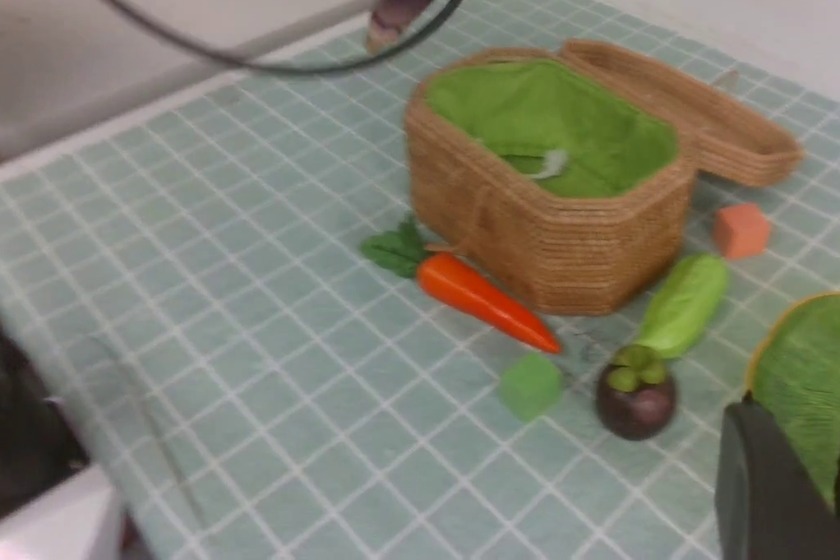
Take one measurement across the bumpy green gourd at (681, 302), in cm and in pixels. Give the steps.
True size ~ 4.7 cm
Endpoints: (659, 289), (709, 320)
Apparent size = sqrt((709 - 659)**2 + (320 - 289)**2) = 59 px
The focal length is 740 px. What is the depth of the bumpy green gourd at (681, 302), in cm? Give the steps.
Distance from the camera = focal length * true size / apparent size = 740 * 4.7 / 59 = 58.9 cm
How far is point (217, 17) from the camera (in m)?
1.008
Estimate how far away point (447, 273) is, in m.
0.641
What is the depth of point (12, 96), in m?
0.886
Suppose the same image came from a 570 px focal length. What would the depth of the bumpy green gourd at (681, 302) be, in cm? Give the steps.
Distance from the camera = focal length * true size / apparent size = 570 * 4.7 / 59 = 45.4 cm
